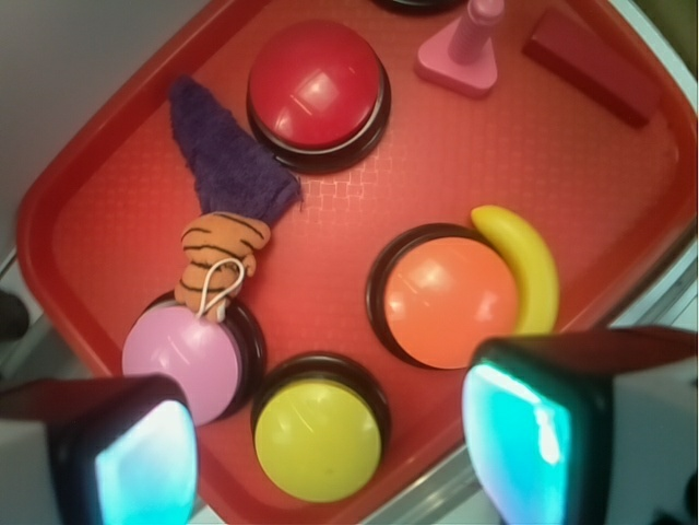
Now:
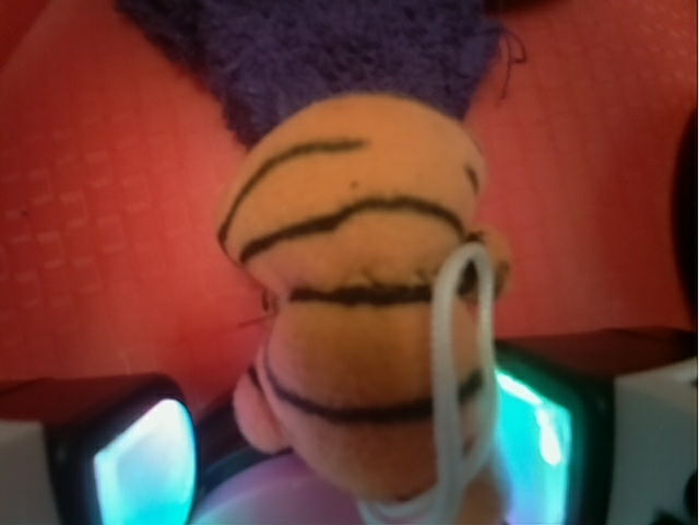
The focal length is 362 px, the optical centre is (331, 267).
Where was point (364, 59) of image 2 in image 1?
[241, 191]
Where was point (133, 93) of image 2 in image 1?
[173, 173]
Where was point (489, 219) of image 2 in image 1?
[285, 254]
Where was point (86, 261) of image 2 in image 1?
[142, 229]
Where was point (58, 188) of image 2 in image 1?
[138, 200]
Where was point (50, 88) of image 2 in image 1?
[143, 160]
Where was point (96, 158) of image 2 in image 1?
[154, 193]
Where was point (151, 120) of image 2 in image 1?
[176, 185]
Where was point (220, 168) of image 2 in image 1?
[195, 209]
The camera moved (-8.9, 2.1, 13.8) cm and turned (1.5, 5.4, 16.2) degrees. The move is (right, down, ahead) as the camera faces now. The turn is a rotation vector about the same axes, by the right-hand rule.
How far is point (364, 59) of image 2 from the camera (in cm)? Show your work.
Match in image 1: (241, 191)
Lens distortion: small
Without the rotation = (241, 191) rotated by (-1.5, -5.4, -16.2) degrees = (188, 232)
Parallax in x = 188 - 364 = -176 px
Pixels from centre = 188 - 331 = -143 px
Depth = (focal length * move right - pixels from centre * move ahead) / parallax = (362 * (-8.9) - (-143) * 13.8) / (-176) = (-3221.8 - (-1973.4)) / (-176) = -1248.4 / (-176) = 7.1 cm
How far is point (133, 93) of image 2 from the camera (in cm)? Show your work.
Match in image 1: (173, 173)
Lens distortion: too large to triangulate
Depth by eye ~ 8.5 cm
